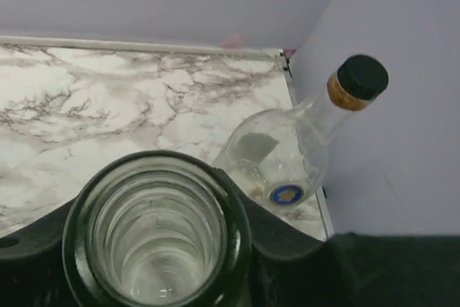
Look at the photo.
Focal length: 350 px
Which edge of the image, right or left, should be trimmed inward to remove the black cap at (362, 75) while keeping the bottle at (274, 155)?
right

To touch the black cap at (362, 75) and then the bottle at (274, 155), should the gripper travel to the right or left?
left

